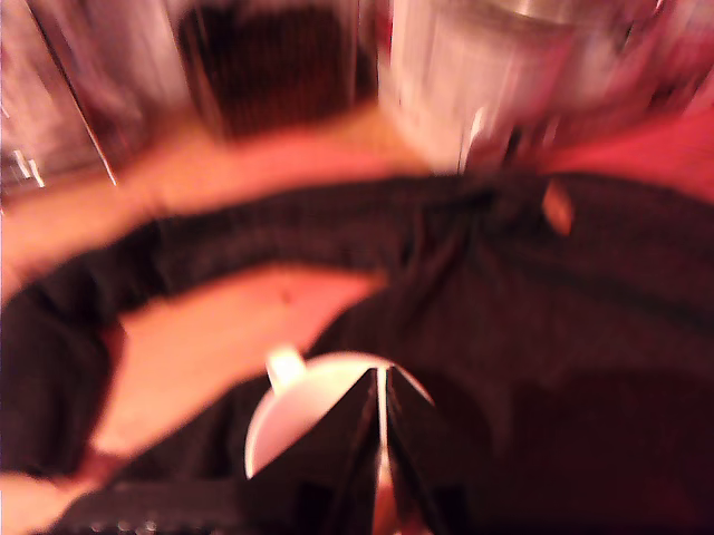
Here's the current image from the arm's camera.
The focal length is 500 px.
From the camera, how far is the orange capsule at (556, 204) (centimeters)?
35.0 cm.
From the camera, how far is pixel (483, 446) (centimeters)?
28.5 cm.
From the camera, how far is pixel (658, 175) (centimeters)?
44.0 cm.
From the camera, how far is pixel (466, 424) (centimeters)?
29.3 cm.
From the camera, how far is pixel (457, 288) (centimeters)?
35.2 cm.
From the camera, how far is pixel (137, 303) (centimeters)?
33.4 cm.
